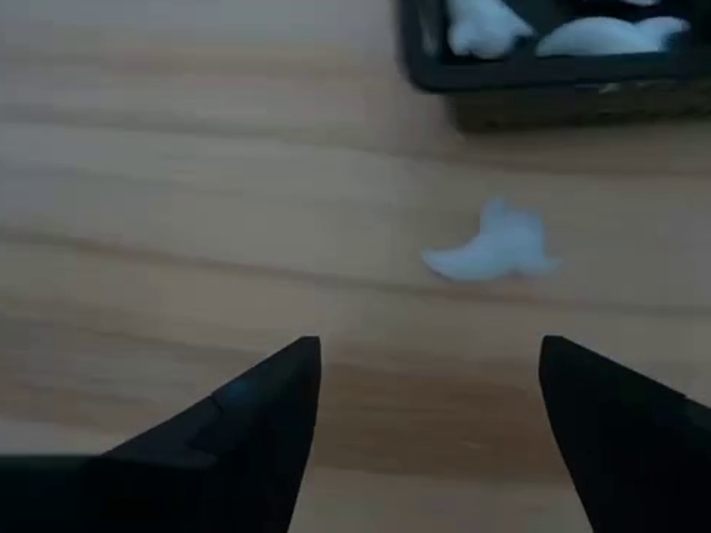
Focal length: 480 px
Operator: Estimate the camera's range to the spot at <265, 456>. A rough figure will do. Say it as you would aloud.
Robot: Seven centimetres
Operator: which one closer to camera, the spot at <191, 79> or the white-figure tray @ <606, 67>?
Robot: The white-figure tray @ <606, 67>
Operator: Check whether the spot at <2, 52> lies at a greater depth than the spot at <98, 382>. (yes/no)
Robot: Yes
